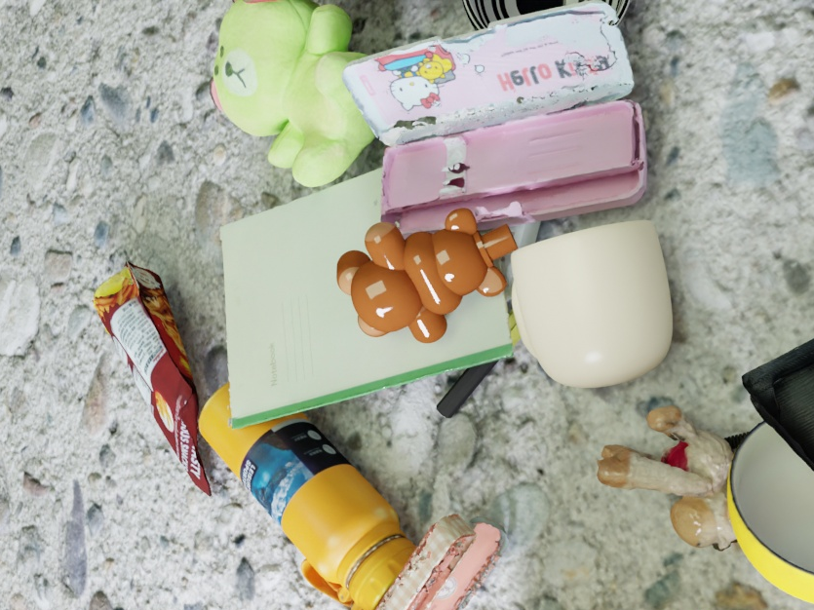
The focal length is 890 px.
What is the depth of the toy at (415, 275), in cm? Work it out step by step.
Edge pixels: (336, 277), (504, 277)
Actual size ≈ 11.9 cm
Size in the image = 504 − 336 = 168 px
Distance from the camera = focal length × actual size / size in the image = 890 × 11.9 / 168 = 63.0 cm
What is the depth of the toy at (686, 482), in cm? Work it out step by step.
Edge pixels: (603, 447), (735, 540)
Actual size ≈ 10.3 cm
Size in the image = √((735 − 603)² + (540 − 447)²) = 161 px
Distance from the camera = focal length × actual size / size in the image = 890 × 10.3 / 161 = 56.9 cm
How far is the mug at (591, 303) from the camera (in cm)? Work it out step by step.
Edge pixels: (591, 227), (591, 388)
Actual size ≈ 10.8 cm
Size in the image = 388 − 227 = 161 px
Distance from the camera = focal length × actual size / size in the image = 890 × 10.8 / 161 = 59.7 cm
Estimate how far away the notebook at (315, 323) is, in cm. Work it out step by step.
Edge pixels: (228, 373), (505, 299)
Actual size ≈ 22.5 cm
Size in the image = √((505 − 228)² + (373 − 299)²) = 287 px
Distance from the camera = focal length × actual size / size in the image = 890 × 22.5 / 287 = 69.8 cm
